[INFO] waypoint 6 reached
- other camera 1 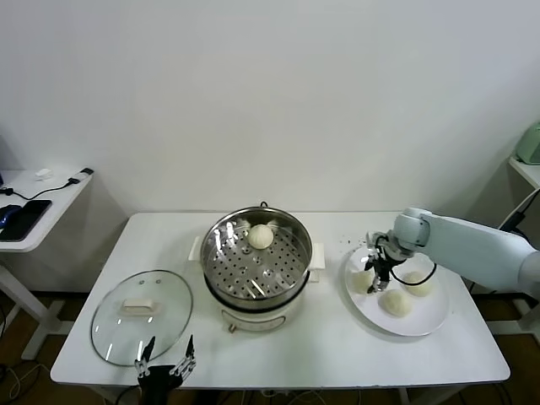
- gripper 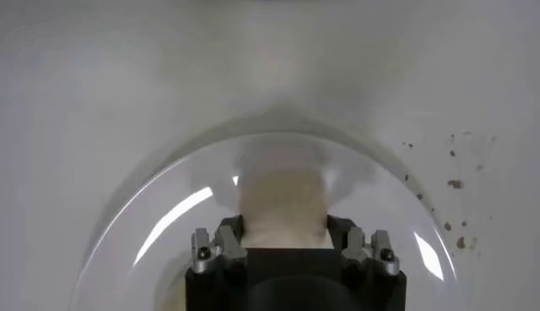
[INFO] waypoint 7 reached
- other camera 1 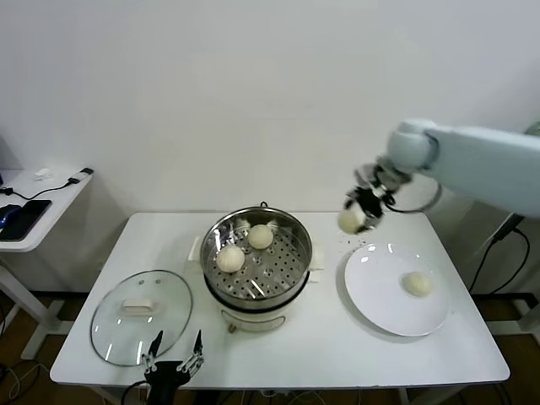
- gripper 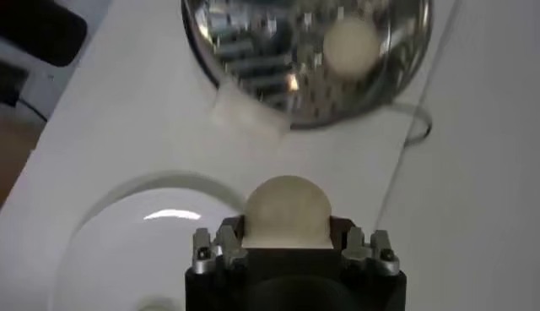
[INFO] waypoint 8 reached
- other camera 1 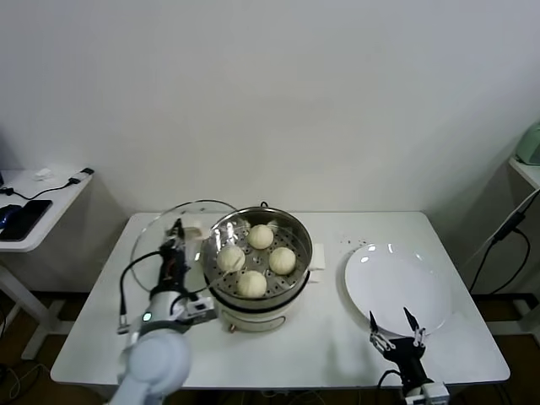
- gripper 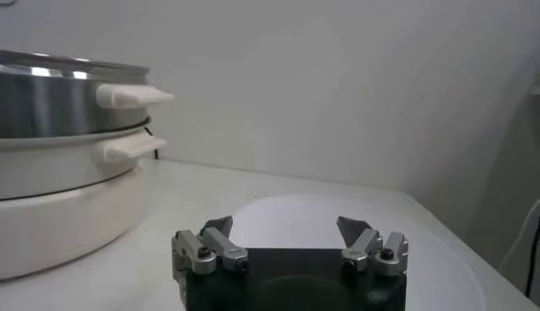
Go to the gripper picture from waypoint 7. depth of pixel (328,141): 508 mm.
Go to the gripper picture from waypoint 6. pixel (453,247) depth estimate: 259 mm.
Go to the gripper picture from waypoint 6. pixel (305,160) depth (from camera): 230 mm.
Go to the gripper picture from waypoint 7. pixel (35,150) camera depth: 399 mm.
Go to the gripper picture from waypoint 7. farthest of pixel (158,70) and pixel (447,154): Pixel (447,154).
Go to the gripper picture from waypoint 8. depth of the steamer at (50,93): 245 mm.
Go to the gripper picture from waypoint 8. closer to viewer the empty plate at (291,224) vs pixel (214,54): The empty plate at (291,224).
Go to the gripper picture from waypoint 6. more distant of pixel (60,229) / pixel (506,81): Pixel (506,81).
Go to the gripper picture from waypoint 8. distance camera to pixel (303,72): 623 mm.
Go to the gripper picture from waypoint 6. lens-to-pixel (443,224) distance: 260 mm.
